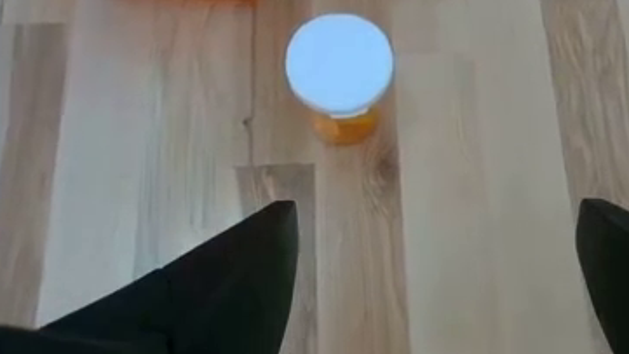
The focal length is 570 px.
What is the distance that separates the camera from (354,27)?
23.9cm

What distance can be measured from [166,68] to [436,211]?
163 millimetres

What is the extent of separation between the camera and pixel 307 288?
0.928 feet

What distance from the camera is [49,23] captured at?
32.4 cm

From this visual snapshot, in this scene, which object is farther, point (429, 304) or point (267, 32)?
point (267, 32)

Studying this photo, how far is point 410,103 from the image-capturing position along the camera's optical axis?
0.298m

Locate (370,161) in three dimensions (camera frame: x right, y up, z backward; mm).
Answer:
(30, 8, -294)

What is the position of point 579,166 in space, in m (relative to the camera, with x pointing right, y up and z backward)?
(0.140, 0.005, -0.284)

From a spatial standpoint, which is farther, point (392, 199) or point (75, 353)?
point (392, 199)

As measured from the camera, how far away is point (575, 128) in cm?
28.8

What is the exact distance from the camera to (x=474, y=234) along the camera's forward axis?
11.07 inches

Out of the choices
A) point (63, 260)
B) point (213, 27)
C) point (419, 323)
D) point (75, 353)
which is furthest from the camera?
point (213, 27)

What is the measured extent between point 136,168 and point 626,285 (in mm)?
260

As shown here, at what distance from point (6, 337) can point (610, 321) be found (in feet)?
0.277

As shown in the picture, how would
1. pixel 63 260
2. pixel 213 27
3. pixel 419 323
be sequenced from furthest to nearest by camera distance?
pixel 213 27 > pixel 63 260 > pixel 419 323

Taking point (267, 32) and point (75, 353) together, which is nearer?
point (75, 353)

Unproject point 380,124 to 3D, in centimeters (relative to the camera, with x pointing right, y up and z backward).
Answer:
(3.6, 2.8, -29.7)

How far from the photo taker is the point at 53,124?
311 millimetres

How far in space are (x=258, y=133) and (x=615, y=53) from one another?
20.4 cm

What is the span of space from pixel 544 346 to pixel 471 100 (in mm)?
129

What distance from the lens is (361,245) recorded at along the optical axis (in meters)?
0.285

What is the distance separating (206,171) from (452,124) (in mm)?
130

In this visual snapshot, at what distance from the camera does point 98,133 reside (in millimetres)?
308
